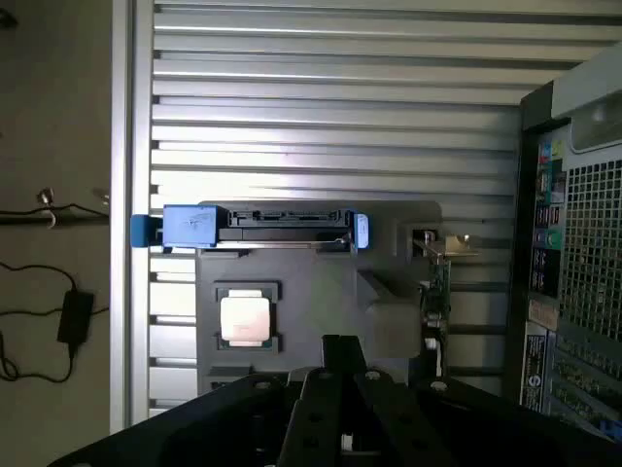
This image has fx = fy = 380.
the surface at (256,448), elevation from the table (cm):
24.7
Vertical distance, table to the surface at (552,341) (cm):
2.7
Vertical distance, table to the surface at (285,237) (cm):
15.7
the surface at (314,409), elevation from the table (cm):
25.8
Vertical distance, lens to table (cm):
34.5
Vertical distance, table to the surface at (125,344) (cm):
0.0
